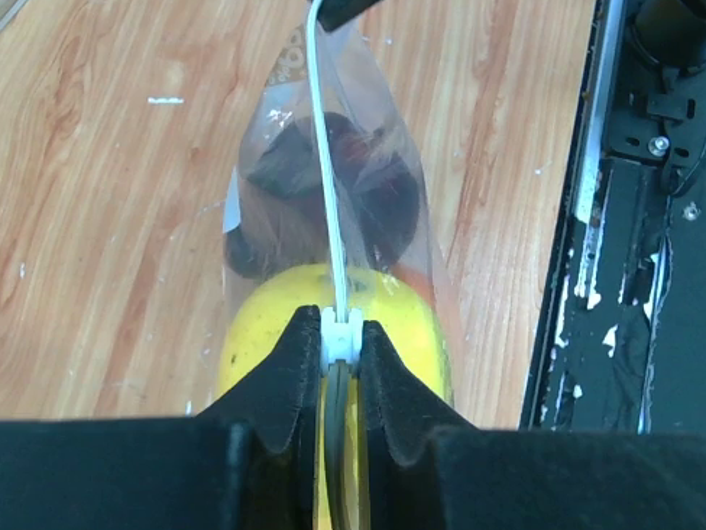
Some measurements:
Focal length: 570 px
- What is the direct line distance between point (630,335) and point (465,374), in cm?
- roughly 11.4 cm
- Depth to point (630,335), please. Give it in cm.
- roughly 38.0 cm
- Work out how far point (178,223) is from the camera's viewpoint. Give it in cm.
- roughly 39.3 cm
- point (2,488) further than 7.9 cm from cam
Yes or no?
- no
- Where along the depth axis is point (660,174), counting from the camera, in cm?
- roughly 40.0 cm
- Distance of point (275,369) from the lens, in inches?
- roughly 4.0 in
